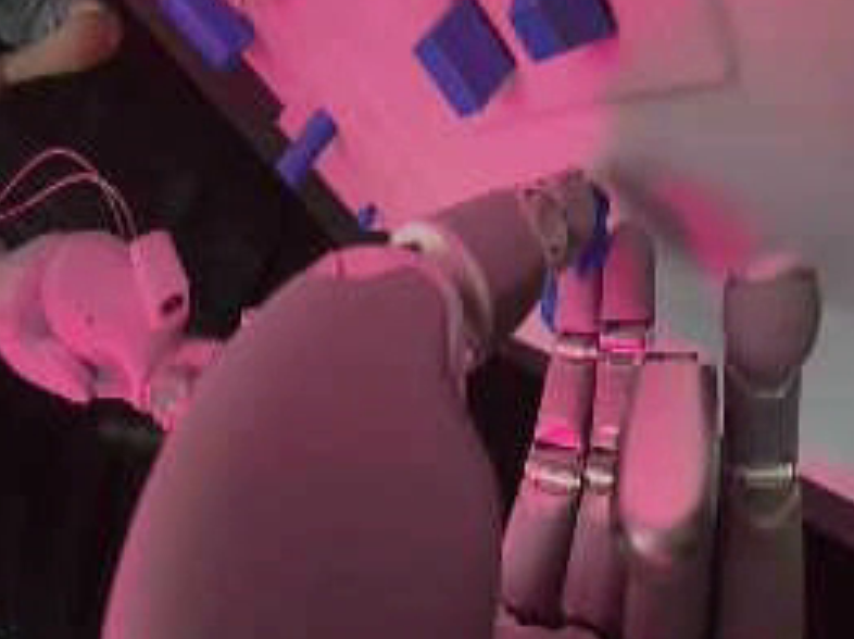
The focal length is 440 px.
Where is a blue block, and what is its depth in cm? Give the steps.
Pixel: (464, 57)
Endpoints: (441, 20), (491, 93)
Apparent size = √((491 - 441)² + (93 - 20)²) = 88 px
Actual size ≈ 2.0 cm
Depth = focal length · actual size / apparent size = 440 · 2.0 / 88 = 10.0 cm
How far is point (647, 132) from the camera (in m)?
0.102
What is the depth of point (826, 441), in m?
0.140
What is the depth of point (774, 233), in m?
0.094
